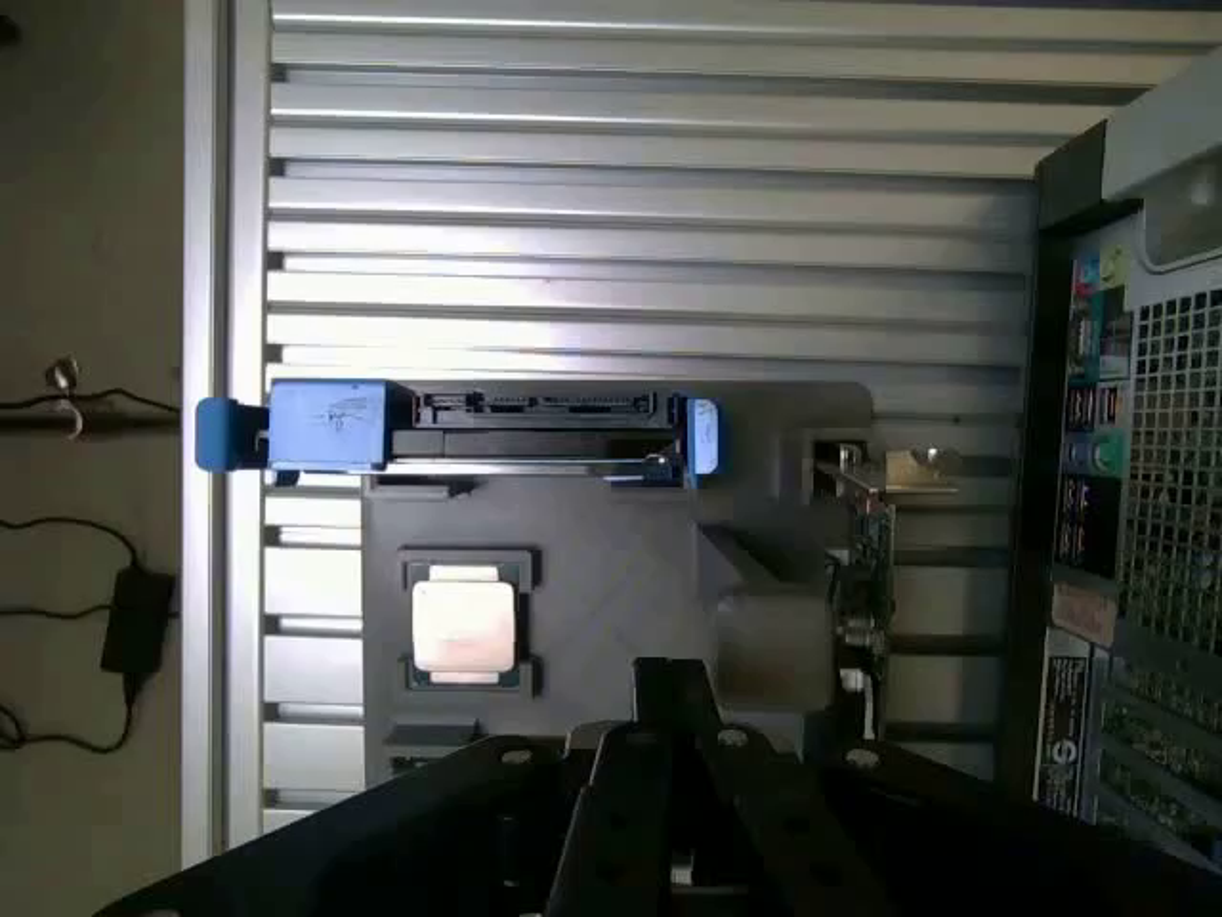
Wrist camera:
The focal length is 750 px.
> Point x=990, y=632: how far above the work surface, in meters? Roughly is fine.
0.00 meters
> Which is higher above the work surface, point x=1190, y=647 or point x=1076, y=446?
point x=1190, y=647
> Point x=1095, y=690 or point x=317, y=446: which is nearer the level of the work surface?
point x=1095, y=690
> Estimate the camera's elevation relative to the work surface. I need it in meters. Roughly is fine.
0.32 meters
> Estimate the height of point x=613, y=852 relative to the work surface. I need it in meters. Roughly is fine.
0.25 meters
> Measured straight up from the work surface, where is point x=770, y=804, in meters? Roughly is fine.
0.23 meters
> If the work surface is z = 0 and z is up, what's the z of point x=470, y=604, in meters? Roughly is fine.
0.02 meters
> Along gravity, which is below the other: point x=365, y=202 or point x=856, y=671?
point x=365, y=202
